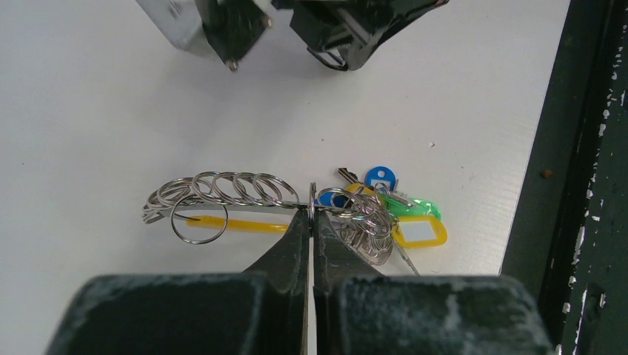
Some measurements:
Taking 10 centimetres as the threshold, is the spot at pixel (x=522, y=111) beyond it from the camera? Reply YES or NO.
YES.
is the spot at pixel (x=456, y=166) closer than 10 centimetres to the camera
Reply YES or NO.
NO.
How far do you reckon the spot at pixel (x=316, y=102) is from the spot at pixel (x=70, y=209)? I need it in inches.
9.1 inches
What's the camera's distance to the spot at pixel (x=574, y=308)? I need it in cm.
Close to 20.2 centimetres.
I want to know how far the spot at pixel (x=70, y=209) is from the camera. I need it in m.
Roughly 0.272 metres from the viewpoint.
